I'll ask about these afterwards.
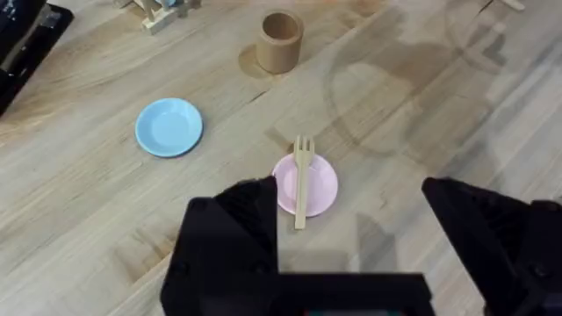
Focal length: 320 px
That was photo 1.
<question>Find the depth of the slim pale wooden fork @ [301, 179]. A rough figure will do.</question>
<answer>Approx. 376 millimetres.</answer>
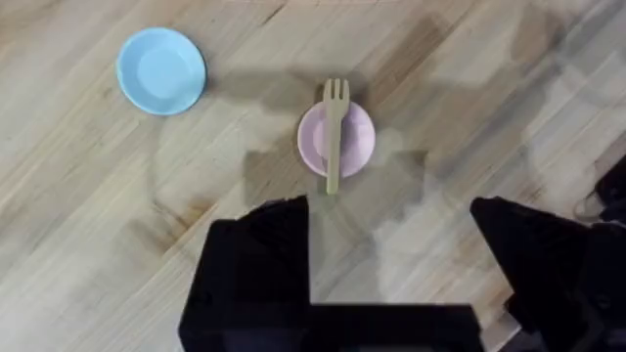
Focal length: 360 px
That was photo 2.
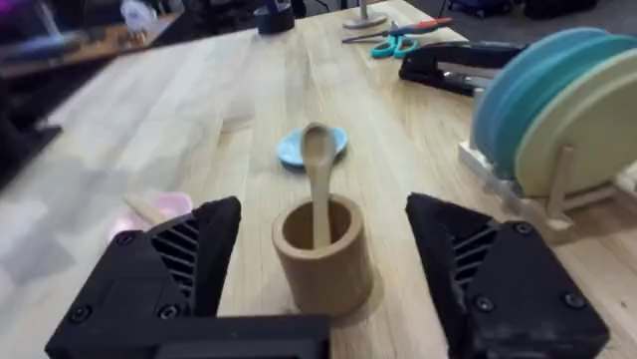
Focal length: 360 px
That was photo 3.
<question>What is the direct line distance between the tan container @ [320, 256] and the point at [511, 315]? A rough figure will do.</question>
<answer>Approx. 111 millimetres.</answer>
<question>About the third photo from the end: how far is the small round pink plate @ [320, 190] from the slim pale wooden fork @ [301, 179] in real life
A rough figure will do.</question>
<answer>Approx. 26 millimetres.</answer>
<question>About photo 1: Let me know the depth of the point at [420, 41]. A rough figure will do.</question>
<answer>Approx. 478 millimetres.</answer>
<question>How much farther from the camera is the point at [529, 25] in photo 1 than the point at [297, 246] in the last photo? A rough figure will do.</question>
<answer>261 millimetres.</answer>
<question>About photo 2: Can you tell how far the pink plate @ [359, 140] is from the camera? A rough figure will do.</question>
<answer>Approx. 365 millimetres.</answer>
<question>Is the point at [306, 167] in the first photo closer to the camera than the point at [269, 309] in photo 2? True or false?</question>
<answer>False.</answer>
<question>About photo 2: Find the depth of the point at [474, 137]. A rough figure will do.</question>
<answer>Approx. 386 millimetres.</answer>
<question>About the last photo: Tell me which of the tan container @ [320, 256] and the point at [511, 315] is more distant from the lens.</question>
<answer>The tan container @ [320, 256].</answer>
